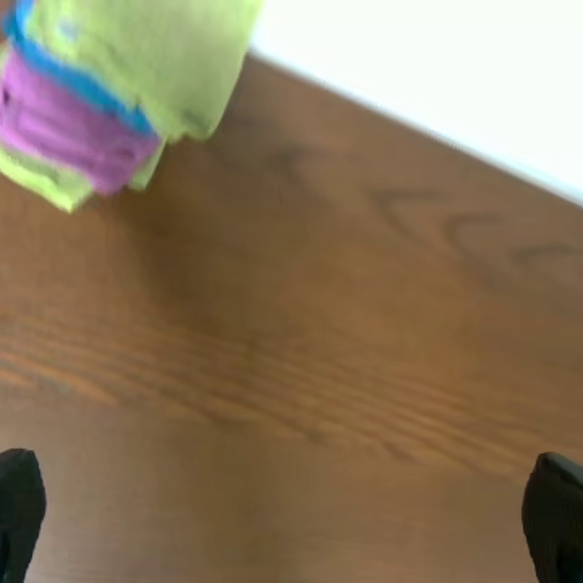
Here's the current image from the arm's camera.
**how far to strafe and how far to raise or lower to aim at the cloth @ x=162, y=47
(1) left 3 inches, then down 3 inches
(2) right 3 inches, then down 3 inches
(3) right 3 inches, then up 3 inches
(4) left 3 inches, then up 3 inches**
4

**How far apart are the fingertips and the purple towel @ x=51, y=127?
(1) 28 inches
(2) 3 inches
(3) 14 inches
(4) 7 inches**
3

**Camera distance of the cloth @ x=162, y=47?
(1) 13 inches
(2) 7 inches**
1

